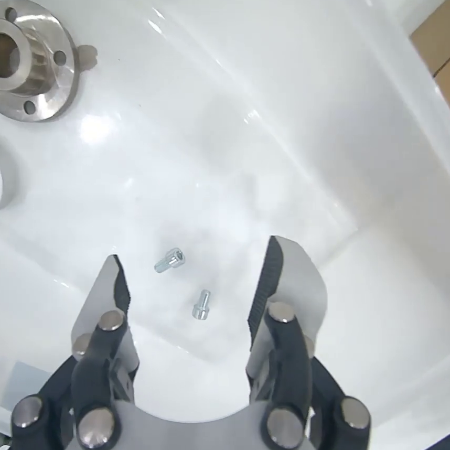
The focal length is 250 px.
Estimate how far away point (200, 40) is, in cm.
13.0
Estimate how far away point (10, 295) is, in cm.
19.6
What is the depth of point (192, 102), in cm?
14.4
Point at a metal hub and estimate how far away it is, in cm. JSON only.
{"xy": [20, 50], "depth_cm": 11.3}
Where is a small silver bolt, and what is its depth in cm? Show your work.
Pixel: (174, 258)
Opposite edges: (154, 268), (183, 254)
Span in pixels = sqrt((183 - 154)^2 + (268 - 254)^2) = 32 px
Real span: about 2.4 cm
Depth = focal length * real span / span in pixels = 250 * 2.4 / 32 = 18.8 cm
